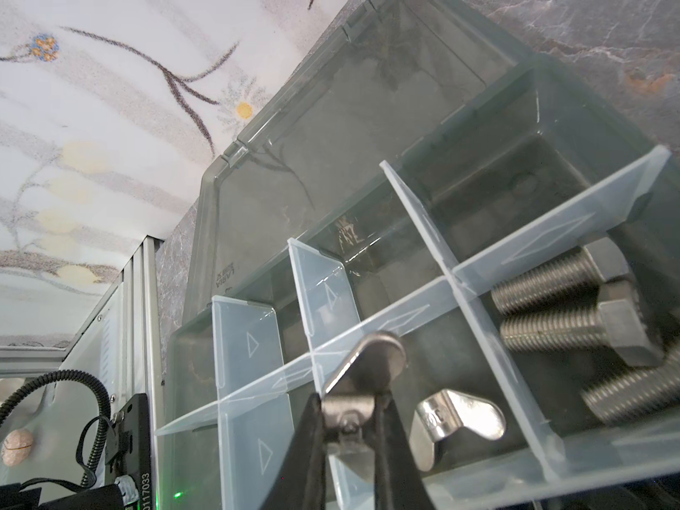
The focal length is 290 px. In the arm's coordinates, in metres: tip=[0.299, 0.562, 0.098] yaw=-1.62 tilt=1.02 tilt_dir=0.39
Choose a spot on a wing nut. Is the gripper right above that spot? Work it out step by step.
Wing nut: at (375, 353)
Going straight down, the gripper lands at: (418, 398)
Gap right in the picture ≈ 0.017 m (as if seen from straight overhead; perspective puts the point's pixel left of the landing spot)
Gap up in the picture ≈ 0.015 m
Picture right, in the arm's axes = (cos(yaw), sin(yaw)) = (cos(-1.62), sin(-1.62)) = (-0.049, -0.999)
Picture up, in the arm's axes = (-sin(yaw), cos(yaw)) = (0.999, -0.049)
Move = gap right × picture right + gap up × picture up = 0.017 × (-0.049, -0.999) + 0.015 × (0.999, -0.049) = (0.014, -0.018) m
Goal = tip + move = (0.299, 0.562) + (0.014, -0.018) = (0.313, 0.544) m
Distance to move = √(0.014² + (-0.018)²) = 0.023 m
Lined up (within 0.02 m)? 0.023 ≥ 0.02, so no
